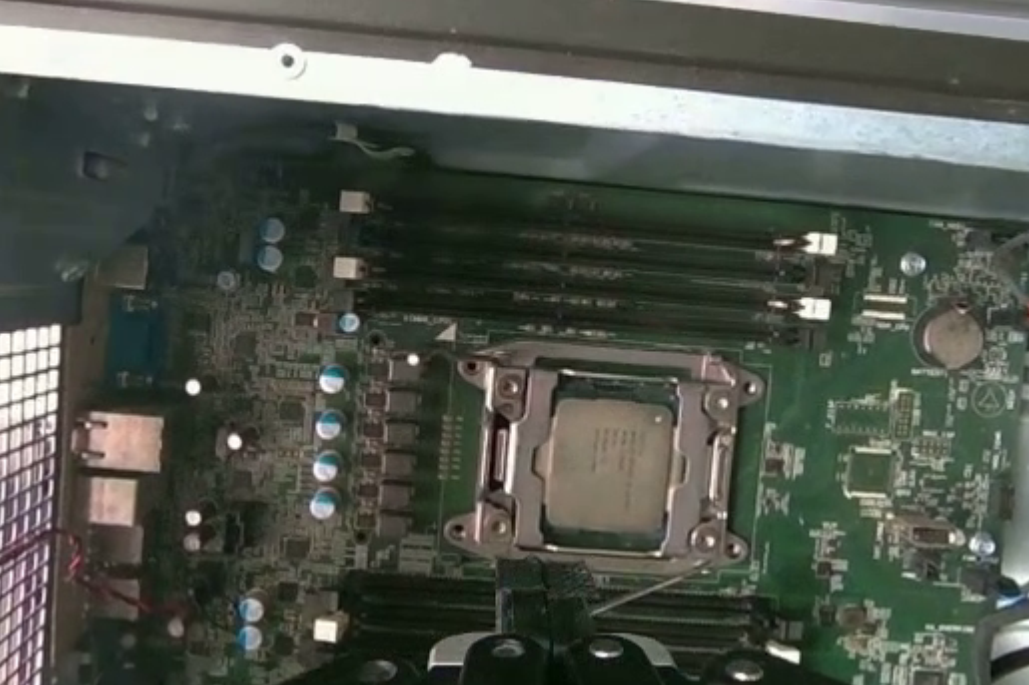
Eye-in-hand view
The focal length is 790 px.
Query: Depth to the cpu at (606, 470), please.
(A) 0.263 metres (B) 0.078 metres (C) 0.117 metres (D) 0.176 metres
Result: (A) 0.263 metres
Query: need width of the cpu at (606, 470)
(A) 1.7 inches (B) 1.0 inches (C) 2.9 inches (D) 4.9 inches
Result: (A) 1.7 inches
